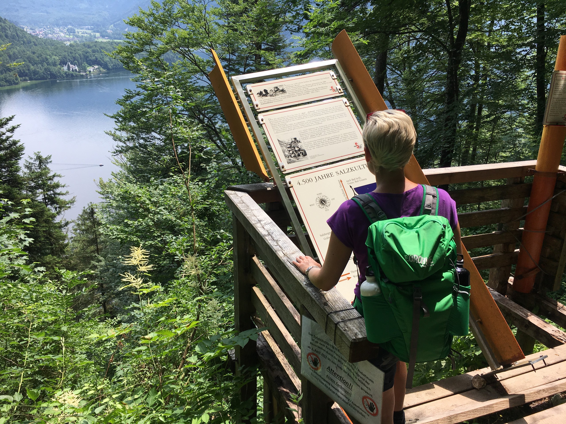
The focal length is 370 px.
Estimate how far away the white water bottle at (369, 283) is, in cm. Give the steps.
Edge pixels: (370, 266), (370, 296)
Real size ~ 8.6 cm
Size in pixels = 296 - 266 = 30 px
Distance from the camera = focal length * real size / size in pixels = 370 * 8.6 / 30 = 106.1 cm
